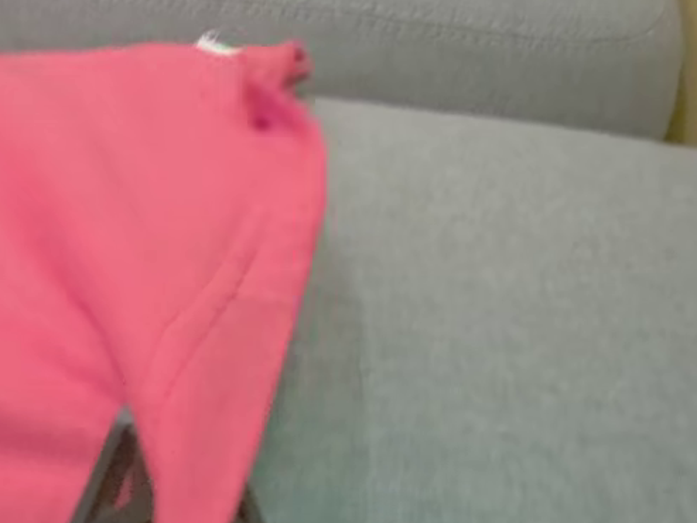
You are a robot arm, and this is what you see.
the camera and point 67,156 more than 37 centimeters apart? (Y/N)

N

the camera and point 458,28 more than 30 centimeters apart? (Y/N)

Y

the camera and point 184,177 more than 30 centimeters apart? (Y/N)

N

